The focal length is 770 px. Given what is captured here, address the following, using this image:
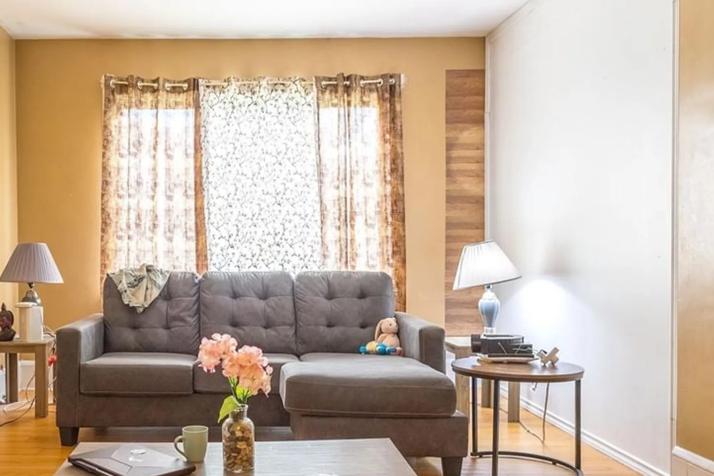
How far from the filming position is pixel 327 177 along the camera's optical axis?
5.73 meters

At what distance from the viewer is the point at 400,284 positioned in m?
5.77

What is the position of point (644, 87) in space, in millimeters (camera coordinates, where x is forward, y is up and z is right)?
(3822, 683, 1282)

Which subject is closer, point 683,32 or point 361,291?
point 683,32

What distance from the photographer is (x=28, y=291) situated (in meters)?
4.98

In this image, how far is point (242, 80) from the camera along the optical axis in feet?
18.7

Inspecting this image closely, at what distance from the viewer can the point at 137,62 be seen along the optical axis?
5.64m

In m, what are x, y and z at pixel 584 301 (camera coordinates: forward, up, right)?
(4.37, -0.35, 1.19)

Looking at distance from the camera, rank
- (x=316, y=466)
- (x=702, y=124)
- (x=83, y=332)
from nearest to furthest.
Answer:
(x=316, y=466), (x=702, y=124), (x=83, y=332)

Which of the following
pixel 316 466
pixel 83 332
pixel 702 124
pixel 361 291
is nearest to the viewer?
pixel 316 466

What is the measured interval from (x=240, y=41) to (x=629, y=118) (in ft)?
9.66

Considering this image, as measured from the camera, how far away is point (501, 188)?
5699 millimetres

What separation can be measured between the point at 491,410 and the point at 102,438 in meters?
2.48

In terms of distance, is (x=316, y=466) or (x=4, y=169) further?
(x=4, y=169)

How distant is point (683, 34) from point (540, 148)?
1.58 metres

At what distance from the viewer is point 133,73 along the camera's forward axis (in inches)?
222

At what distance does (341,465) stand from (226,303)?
7.86 feet

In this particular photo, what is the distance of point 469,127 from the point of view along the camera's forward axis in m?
5.93

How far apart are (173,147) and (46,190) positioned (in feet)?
3.36

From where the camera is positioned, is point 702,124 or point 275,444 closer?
point 275,444

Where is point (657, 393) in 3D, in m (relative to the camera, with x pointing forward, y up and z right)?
(3.66, -0.70, 1.31)

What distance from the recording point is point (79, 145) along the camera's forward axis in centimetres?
557

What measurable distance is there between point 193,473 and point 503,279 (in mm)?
2622
